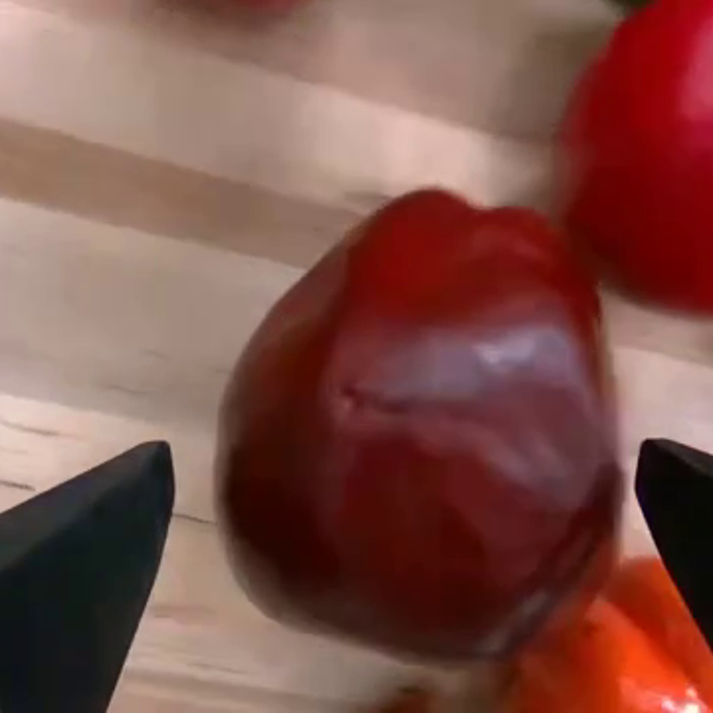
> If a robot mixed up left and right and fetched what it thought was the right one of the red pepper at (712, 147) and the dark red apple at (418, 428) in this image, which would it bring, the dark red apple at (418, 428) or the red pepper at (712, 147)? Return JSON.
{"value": "the dark red apple"}
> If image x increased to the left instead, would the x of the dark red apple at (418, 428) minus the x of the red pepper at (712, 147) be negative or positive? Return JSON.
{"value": "positive"}
